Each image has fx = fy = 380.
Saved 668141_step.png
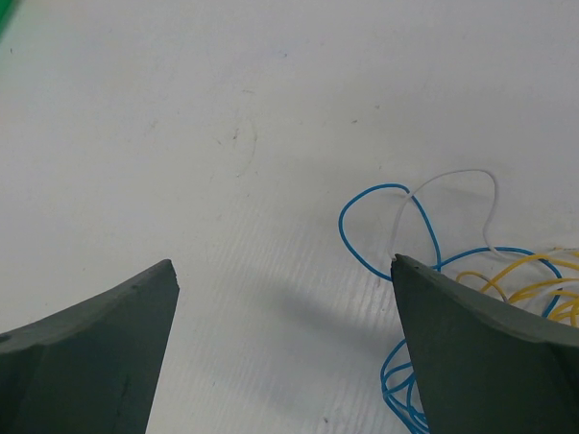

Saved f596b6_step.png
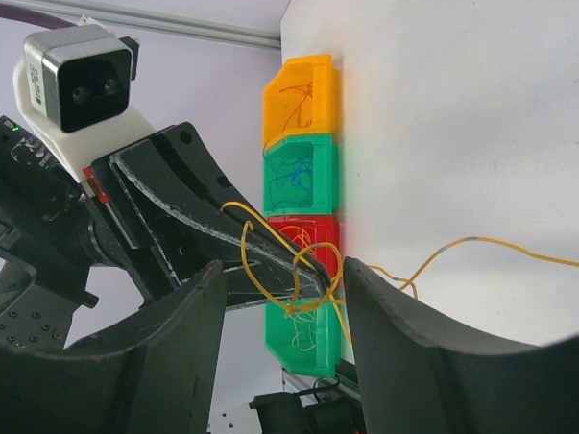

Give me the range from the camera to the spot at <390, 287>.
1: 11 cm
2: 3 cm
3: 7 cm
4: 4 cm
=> 1: 11 cm
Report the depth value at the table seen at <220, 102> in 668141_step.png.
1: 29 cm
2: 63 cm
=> 1: 29 cm
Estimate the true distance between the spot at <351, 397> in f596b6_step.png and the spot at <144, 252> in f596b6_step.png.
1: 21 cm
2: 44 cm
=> 2: 44 cm
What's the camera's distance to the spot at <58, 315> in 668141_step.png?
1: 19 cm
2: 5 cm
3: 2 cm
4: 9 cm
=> 4: 9 cm
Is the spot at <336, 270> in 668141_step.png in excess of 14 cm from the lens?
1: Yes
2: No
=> 1: Yes
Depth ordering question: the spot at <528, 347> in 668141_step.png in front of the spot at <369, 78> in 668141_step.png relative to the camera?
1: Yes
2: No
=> 1: Yes
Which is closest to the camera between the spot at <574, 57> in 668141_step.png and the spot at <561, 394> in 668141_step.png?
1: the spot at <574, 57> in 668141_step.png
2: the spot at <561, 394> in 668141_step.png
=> 2: the spot at <561, 394> in 668141_step.png
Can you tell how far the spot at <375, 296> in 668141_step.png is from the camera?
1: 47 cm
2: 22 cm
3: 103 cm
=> 2: 22 cm
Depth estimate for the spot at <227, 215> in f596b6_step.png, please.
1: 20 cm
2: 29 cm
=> 1: 20 cm
